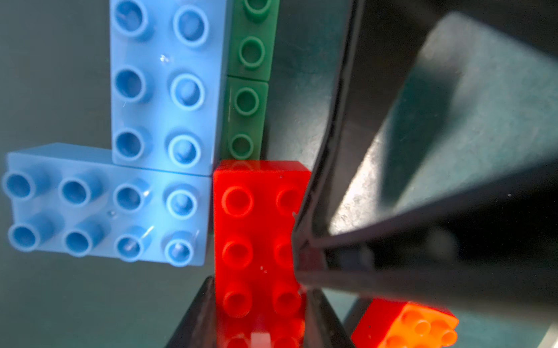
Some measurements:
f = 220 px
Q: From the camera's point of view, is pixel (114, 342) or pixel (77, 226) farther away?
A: Pixel (114, 342)
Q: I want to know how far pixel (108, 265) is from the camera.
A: Approx. 4.5 inches
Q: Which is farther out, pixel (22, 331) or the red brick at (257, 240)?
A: Pixel (22, 331)
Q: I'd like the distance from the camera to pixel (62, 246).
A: Approx. 2.9 inches
